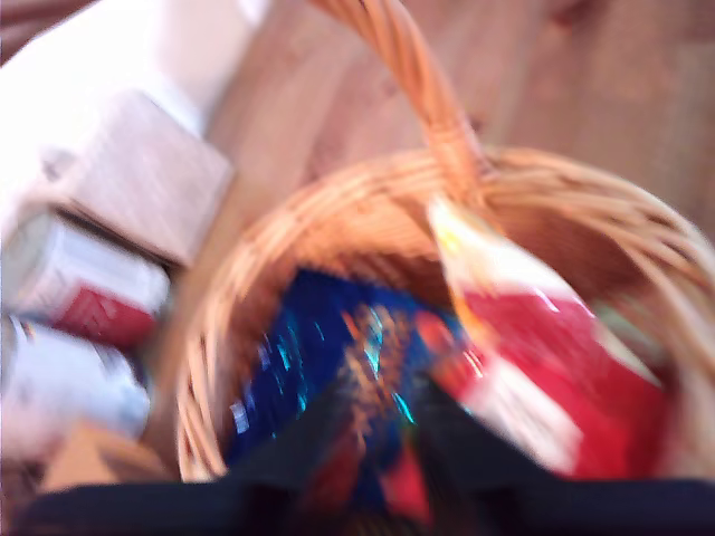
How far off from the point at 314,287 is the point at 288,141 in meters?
0.270

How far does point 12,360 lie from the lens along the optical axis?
350 millimetres

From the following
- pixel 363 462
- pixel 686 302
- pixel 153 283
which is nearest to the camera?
pixel 686 302

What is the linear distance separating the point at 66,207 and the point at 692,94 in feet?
1.456

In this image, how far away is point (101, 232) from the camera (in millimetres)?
441

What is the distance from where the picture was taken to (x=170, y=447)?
0.395m

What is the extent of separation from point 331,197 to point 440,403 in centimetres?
14.6

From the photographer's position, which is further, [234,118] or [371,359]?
[234,118]

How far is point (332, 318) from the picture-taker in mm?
241

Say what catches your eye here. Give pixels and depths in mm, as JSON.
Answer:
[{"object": "blue bag", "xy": [303, 347], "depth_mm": 235}, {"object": "red bag", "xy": [547, 347], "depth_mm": 159}, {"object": "basket", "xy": [225, 336], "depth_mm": 242}]

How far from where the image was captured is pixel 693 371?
127mm

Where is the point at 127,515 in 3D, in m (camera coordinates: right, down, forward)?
(-0.025, 0.026, 0.054)

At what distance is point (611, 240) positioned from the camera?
0.511 ft

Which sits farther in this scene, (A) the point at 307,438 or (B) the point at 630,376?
(B) the point at 630,376

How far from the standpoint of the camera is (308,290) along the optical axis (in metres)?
0.248

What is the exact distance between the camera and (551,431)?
0.154 m

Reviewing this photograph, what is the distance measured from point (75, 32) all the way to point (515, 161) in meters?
0.479

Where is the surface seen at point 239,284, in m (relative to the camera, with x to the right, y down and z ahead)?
(-0.061, 0.005, 0.244)
